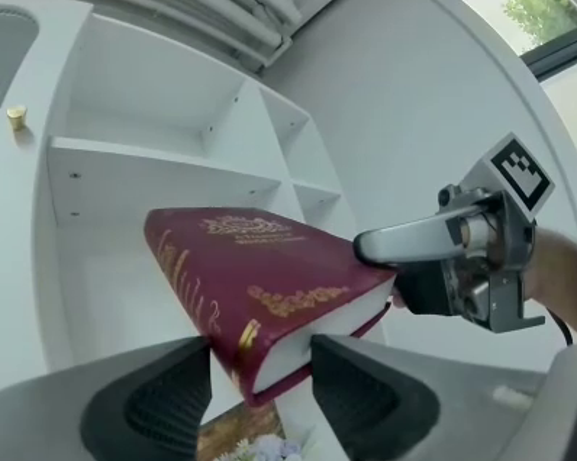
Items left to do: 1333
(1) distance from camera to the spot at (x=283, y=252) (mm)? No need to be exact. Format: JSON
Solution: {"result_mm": 140}
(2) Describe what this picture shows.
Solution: A thick dark red book with gold decoration is held between grippers in front of empty white shelves, with a second gripper carrying a black-and-white square marker on the right.
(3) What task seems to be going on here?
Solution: A book is being handled with two grippers, perhaps to put it on a shelf.
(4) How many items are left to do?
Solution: 1333 items
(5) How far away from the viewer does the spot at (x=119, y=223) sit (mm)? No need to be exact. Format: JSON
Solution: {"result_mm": 346}
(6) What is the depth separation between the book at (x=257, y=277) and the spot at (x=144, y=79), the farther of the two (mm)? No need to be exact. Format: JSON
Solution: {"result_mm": 245}
